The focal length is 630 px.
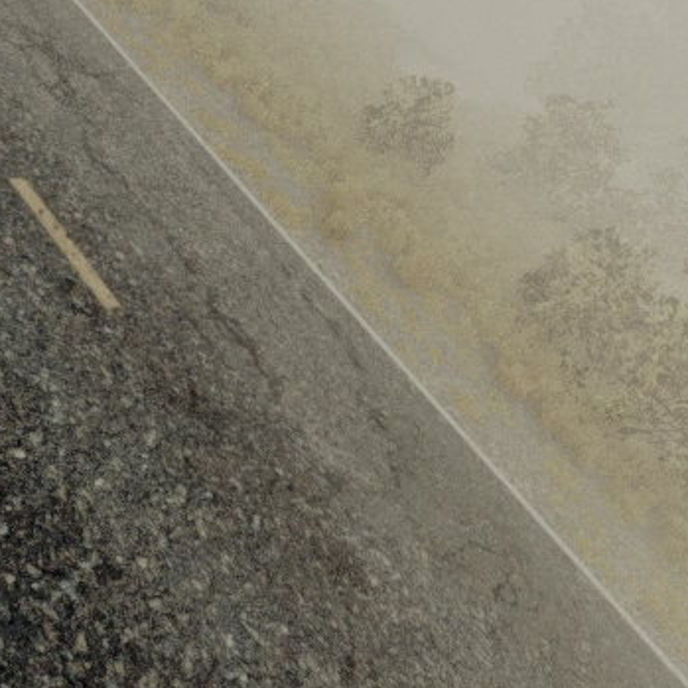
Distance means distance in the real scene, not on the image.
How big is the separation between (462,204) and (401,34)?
63.0 ft

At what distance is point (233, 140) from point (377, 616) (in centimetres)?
790

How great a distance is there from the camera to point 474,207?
15.7 meters

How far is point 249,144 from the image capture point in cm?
1063

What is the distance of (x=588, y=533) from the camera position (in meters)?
8.81

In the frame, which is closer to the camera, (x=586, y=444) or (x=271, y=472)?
(x=271, y=472)

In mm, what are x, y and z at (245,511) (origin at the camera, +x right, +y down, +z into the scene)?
(-811, 1328, 5067)

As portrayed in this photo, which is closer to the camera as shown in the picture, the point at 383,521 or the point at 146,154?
the point at 383,521

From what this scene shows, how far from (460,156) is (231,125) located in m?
9.09

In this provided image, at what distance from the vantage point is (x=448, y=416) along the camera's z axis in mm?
8277

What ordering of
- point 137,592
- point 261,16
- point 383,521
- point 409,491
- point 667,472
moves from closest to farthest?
1. point 137,592
2. point 383,521
3. point 409,491
4. point 667,472
5. point 261,16

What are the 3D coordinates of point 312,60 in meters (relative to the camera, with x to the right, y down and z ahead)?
(-0.89, -7.54, 16.34)

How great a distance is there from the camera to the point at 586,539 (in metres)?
8.32

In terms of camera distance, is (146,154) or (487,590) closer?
(487,590)

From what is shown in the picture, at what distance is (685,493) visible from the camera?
11.1m

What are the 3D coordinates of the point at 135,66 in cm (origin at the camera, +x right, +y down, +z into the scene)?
(-335, -445, 961)

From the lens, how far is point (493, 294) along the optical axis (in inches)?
488

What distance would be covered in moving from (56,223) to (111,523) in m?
3.13

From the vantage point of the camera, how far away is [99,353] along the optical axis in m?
5.18

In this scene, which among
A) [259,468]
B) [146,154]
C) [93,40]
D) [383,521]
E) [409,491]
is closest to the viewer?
[259,468]

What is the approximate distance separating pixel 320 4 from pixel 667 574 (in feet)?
65.0

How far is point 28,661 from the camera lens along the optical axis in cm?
348

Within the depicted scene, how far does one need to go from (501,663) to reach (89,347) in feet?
14.7
